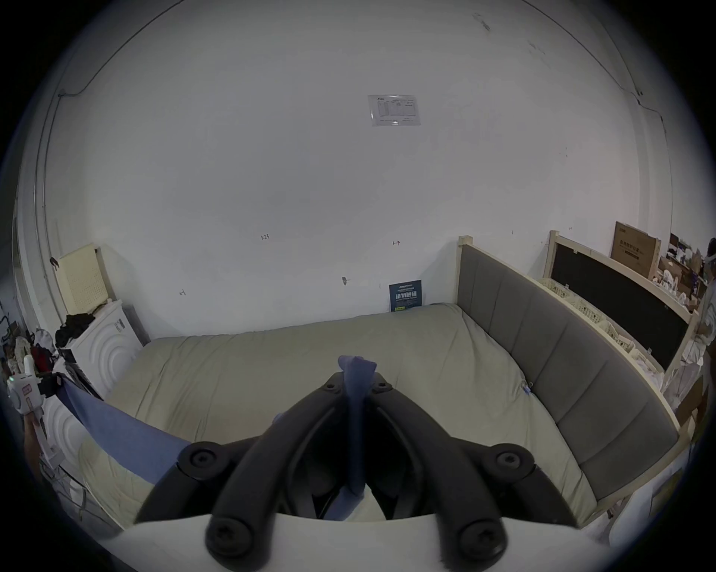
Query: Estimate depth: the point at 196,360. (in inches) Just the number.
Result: 32
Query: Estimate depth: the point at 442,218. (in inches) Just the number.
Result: 37
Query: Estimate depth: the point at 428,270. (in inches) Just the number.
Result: 42
